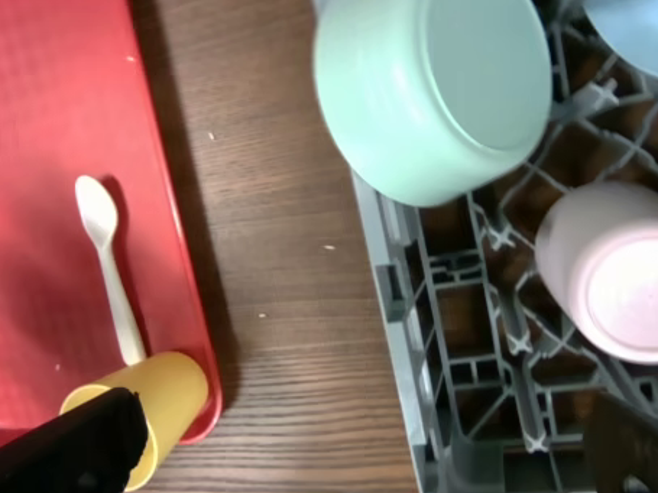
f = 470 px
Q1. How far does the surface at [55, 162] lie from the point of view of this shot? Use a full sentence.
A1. The surface at [55, 162] appears at a camera distance of 390 millimeters.

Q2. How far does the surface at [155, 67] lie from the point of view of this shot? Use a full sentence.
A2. The surface at [155, 67] appears at a camera distance of 350 millimeters.

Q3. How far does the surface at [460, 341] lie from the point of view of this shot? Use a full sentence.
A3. The surface at [460, 341] appears at a camera distance of 314 millimeters.

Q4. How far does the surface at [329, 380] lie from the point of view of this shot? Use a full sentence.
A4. The surface at [329, 380] appears at a camera distance of 356 millimeters.

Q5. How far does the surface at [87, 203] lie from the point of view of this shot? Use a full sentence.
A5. The surface at [87, 203] appears at a camera distance of 376 millimeters.

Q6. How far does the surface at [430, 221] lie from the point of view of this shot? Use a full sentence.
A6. The surface at [430, 221] appears at a camera distance of 308 millimeters.

